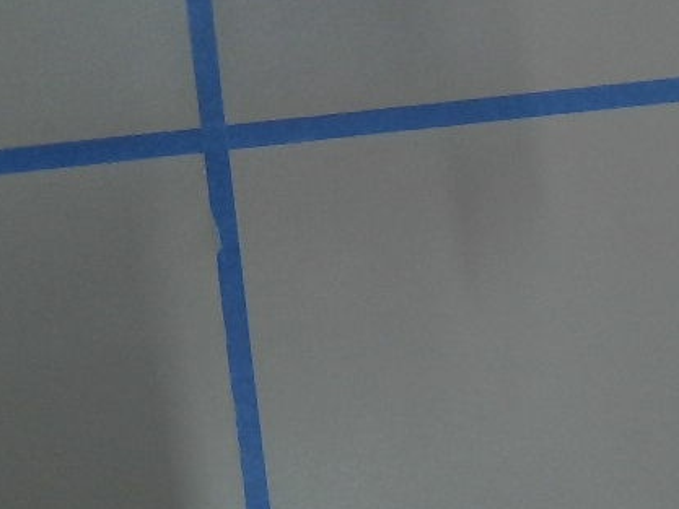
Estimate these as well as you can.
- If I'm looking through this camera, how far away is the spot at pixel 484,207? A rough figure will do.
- I'd estimate 31 cm.
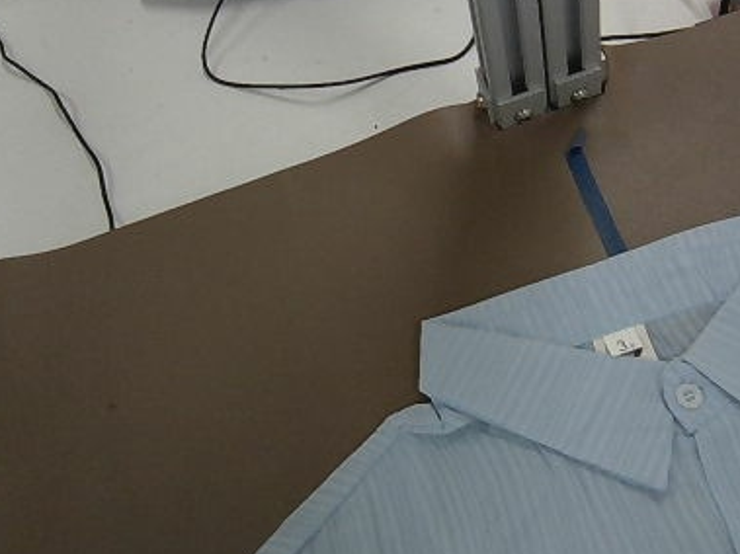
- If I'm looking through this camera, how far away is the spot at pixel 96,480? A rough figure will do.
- I'd estimate 46 cm.
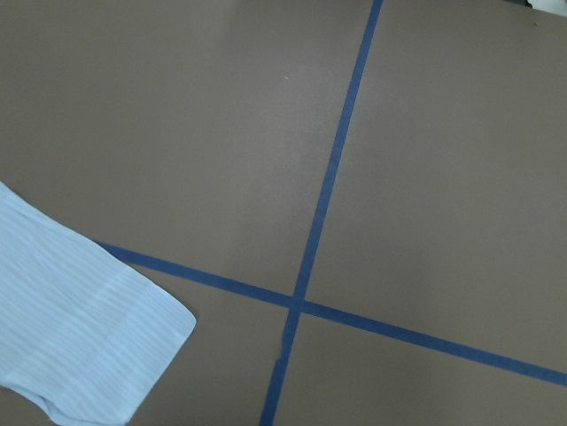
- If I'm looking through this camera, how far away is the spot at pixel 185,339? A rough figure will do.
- I'd estimate 32 cm.
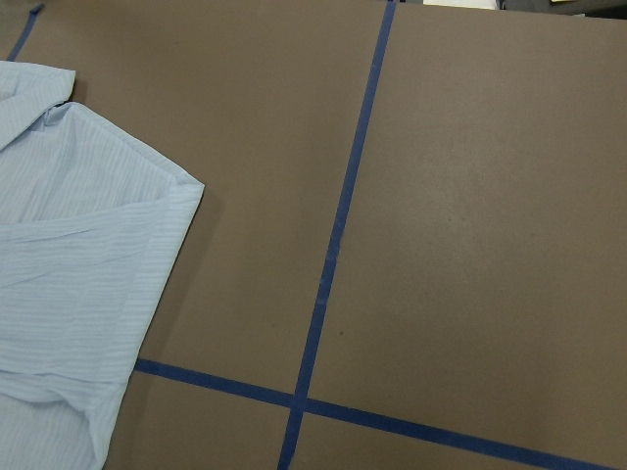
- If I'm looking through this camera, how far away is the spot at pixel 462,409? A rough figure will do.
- I'd estimate 32 cm.
